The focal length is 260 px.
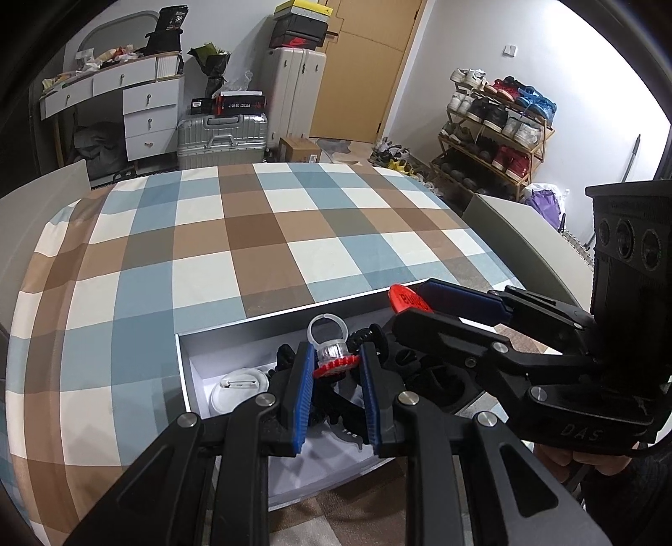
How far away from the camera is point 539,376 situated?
7.1cm

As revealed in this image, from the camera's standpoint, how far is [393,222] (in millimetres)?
368

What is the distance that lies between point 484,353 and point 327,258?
21.0 cm

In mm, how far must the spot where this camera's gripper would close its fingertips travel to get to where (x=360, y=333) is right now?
36

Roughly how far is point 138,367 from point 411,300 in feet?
0.655

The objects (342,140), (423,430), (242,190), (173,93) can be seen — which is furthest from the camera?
(342,140)

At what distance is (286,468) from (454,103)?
175.3 cm

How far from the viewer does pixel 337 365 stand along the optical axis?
113mm

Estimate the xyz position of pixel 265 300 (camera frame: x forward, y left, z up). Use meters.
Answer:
(0.222, 0.062, -0.012)

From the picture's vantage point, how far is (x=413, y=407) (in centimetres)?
7.2

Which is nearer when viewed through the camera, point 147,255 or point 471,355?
point 471,355

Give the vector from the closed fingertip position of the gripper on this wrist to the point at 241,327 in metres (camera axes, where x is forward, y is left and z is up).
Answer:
(0.004, 0.052, 0.013)

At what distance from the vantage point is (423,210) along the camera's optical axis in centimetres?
42.4

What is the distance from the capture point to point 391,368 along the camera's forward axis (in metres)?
0.170

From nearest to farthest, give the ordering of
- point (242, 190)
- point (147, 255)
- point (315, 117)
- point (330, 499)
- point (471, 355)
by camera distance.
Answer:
1. point (471, 355)
2. point (330, 499)
3. point (147, 255)
4. point (242, 190)
5. point (315, 117)

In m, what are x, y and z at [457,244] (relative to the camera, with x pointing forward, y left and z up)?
(0.375, -0.191, 0.067)

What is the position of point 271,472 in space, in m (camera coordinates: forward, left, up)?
(0.129, 0.041, -0.117)

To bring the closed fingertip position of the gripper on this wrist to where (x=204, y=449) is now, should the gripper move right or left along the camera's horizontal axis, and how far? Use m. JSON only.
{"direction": "left", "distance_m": 0.040}

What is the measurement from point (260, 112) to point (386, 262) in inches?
47.99

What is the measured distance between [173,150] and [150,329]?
1494 millimetres

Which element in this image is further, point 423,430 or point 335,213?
point 335,213

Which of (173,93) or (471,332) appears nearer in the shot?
(471,332)

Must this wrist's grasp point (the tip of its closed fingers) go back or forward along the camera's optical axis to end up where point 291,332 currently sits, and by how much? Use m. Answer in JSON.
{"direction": "forward", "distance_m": 0.032}

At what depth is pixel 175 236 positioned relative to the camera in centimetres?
24.8

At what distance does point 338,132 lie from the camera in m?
1.981

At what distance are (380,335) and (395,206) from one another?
300 millimetres

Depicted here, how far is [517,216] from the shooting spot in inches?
17.73
